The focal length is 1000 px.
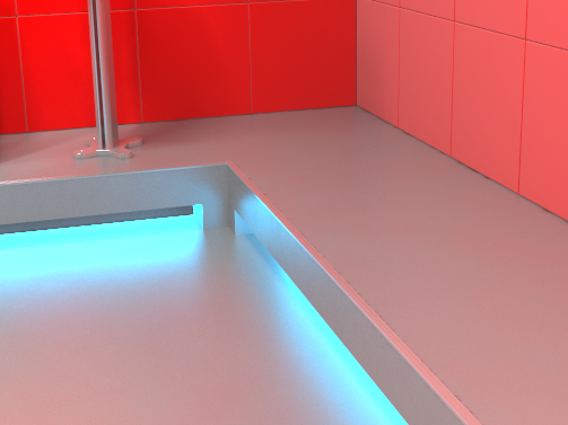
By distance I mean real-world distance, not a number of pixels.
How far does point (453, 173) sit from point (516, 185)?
0.30m

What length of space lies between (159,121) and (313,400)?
2176mm

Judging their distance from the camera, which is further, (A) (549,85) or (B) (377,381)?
(A) (549,85)

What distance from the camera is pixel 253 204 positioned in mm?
3367

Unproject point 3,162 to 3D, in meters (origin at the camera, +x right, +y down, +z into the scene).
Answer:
(-1.07, -0.19, 3.78)

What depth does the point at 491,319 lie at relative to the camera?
235 centimetres

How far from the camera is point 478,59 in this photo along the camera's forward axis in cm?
343

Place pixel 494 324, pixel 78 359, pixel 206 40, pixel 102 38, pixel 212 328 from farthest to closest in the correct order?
1. pixel 206 40
2. pixel 102 38
3. pixel 212 328
4. pixel 78 359
5. pixel 494 324

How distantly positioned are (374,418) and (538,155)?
1.12m

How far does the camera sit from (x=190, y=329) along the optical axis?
291 cm

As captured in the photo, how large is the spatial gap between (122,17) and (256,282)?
5.10ft

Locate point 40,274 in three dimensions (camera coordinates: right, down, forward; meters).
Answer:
(-0.82, 0.21, 3.34)

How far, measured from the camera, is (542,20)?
3.01 meters

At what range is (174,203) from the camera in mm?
3699

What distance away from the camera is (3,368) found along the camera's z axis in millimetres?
2688

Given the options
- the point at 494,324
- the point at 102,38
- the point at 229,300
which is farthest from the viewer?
the point at 102,38

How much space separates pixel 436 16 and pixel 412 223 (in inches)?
41.3

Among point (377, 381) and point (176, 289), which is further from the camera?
point (176, 289)

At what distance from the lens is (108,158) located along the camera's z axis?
381 cm

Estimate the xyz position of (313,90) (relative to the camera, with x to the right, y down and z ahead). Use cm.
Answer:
(13, -56, 456)

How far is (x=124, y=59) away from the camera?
4.27 metres

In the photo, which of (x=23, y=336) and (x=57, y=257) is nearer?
(x=23, y=336)

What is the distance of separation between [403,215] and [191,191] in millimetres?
944
